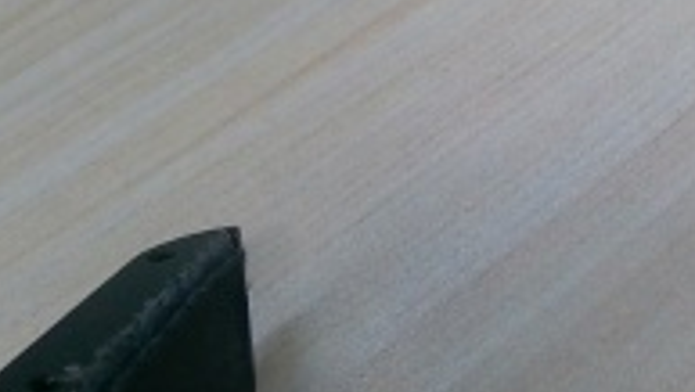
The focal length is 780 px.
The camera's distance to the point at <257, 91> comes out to 0.133 m.
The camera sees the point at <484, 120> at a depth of 0.123 m.
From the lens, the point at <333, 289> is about 0.113 m away.
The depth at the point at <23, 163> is 0.133 m.
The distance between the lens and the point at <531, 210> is 0.114 m.
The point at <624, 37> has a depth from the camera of 0.127 m.
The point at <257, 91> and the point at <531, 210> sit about 0.049 m from each other.
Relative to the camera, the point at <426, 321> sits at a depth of 0.109 m.
